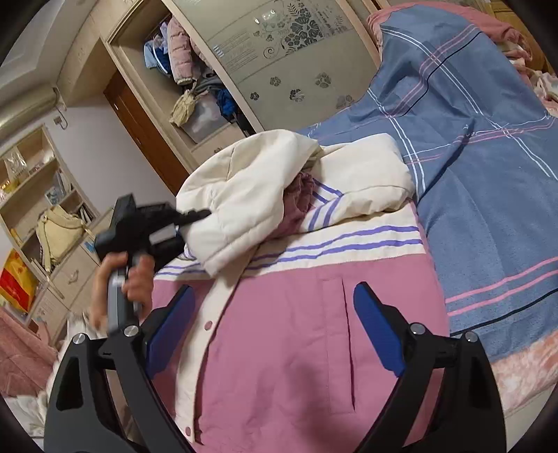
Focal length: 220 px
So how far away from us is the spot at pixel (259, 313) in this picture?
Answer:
24.9 centimeters.
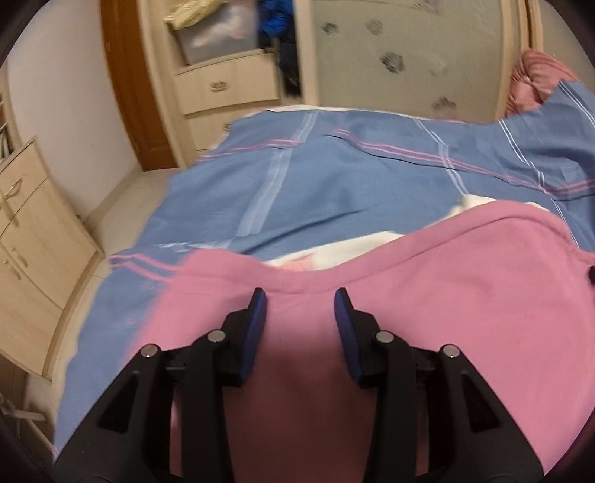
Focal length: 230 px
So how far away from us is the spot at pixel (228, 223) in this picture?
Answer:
26.3 centimeters.
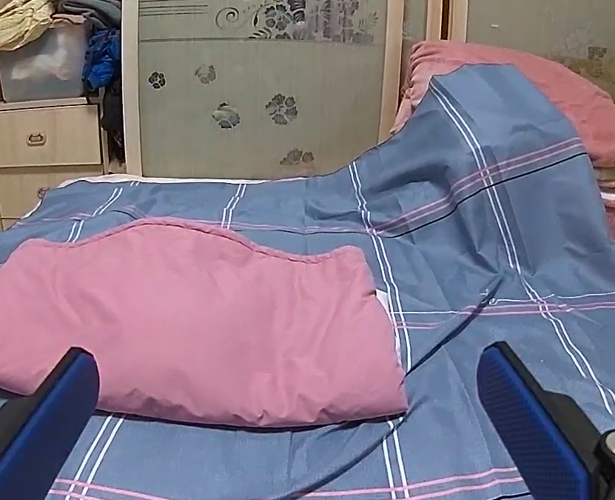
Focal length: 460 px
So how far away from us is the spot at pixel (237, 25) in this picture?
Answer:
118.1 centimeters.
